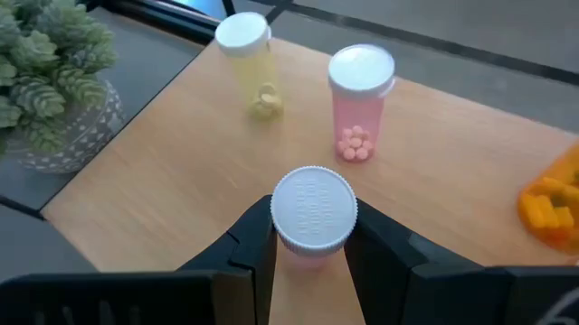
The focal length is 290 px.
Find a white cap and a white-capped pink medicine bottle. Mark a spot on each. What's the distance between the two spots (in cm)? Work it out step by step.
White cap: pixel (314, 206), depth ≈ 8.7 cm
White-capped pink medicine bottle: pixel (360, 69), depth ≈ 11.7 cm
Offset in the image plane ≈ 5.5 cm
Depth offset = 11.7 - 8.7 = 3.0 cm
Total distance = √(offset in the image plane² + depth offset²) = √(5.5² + 3.0²) = 6.3 cm
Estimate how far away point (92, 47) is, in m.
0.204
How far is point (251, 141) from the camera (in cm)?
18.6
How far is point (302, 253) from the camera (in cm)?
8.6
